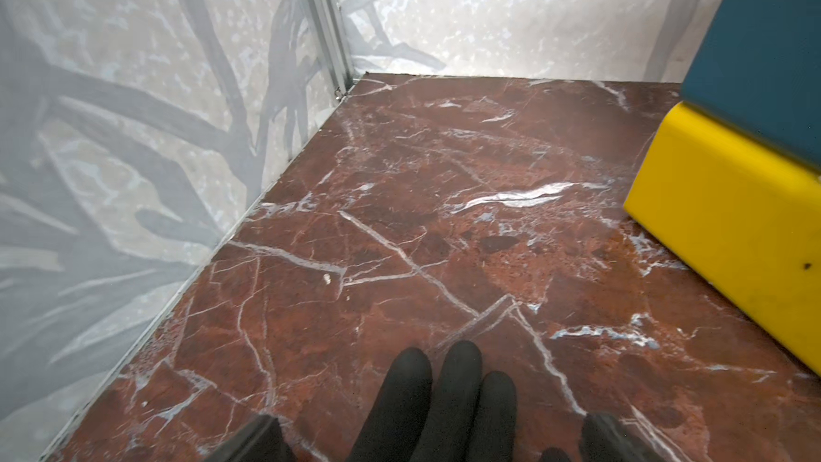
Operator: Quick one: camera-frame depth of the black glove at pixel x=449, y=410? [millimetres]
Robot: 142 millimeters
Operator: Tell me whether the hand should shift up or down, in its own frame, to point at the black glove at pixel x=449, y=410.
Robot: Down
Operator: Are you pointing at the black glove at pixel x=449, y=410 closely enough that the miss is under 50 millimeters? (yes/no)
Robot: Yes
